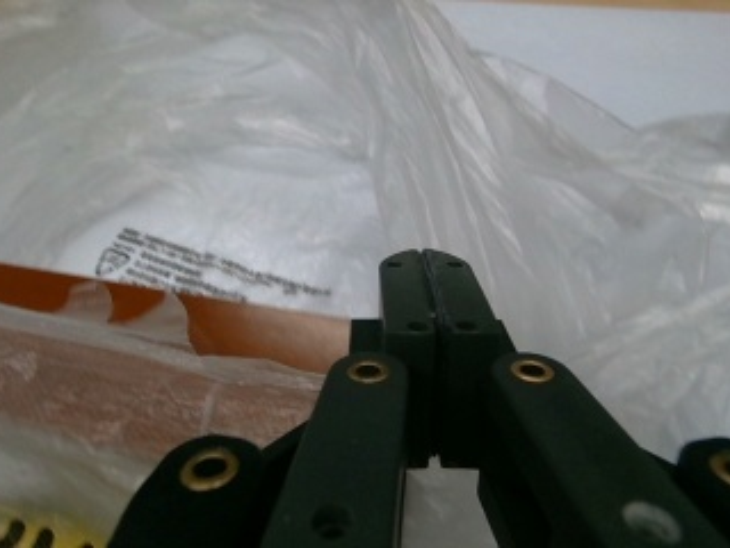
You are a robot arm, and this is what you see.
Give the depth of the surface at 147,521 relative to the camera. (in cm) Roughly 5.1 cm from the viewpoint.
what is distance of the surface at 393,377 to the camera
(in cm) I'd estimate 7.1 cm.
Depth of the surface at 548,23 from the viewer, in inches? About 12.4 in.
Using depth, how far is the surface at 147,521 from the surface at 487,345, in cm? 5.2 cm
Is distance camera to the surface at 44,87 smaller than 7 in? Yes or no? no
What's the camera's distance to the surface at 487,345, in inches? I'd estimate 3.1 in.
